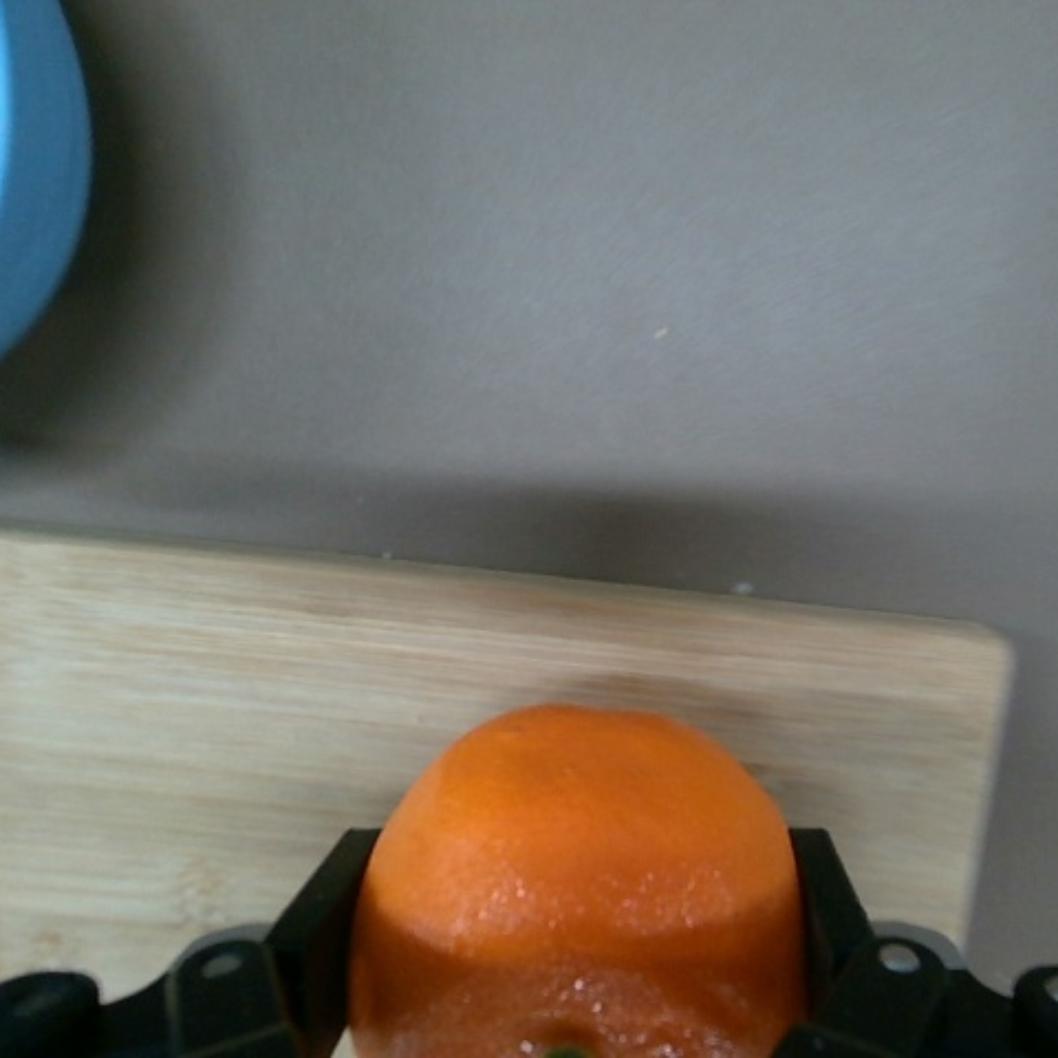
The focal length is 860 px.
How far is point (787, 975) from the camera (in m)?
0.12
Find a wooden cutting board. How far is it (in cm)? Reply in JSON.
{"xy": [195, 710], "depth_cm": 19.2}
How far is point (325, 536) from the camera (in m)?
0.20
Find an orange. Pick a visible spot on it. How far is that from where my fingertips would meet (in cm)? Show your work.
Where the fingertips would meet: at (585, 861), depth: about 16.4 cm
Orange: at (580, 891), depth: about 11.8 cm
Ahead = object depth - fingertip depth = 11.8 - 16.4 = -4.6 cm
Right of the fingertips: about 0.2 cm
Down from the fingertips: about -1.3 cm
Straight-line distance = sqrt(ahead^2 + right^2 + down^2) = sqrt((-4.6)^2 + 0.2^2 + (-1.3)^2) = 4.8 cm
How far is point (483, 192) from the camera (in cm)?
19.0
